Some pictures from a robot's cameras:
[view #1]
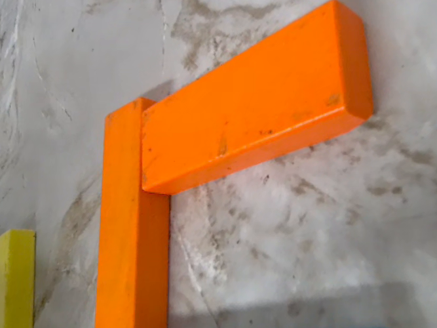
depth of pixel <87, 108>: approximately 9.6 inches
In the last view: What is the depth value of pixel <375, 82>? approximately 4.4 inches
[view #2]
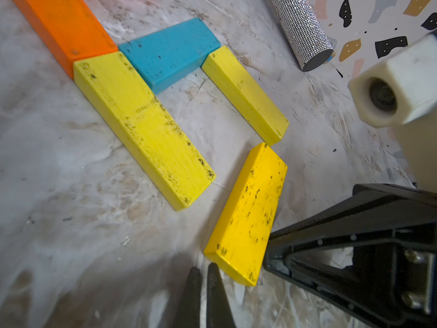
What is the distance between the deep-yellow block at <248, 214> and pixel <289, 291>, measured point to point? approximately 2.5 inches
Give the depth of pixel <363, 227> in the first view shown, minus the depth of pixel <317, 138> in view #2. -5.3 inches
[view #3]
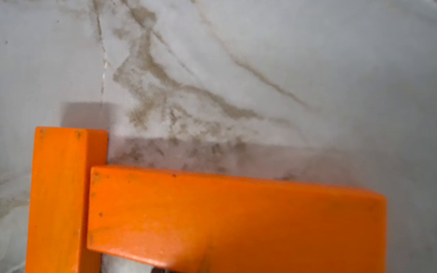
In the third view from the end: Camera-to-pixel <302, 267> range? approximately 4.8 inches
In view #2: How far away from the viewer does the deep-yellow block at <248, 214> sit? approximately 4.5 inches
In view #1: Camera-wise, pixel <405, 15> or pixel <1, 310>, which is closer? pixel <405, 15>
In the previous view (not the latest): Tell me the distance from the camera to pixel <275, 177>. approximately 5.6 inches
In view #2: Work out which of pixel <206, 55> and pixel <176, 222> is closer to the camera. pixel <176, 222>
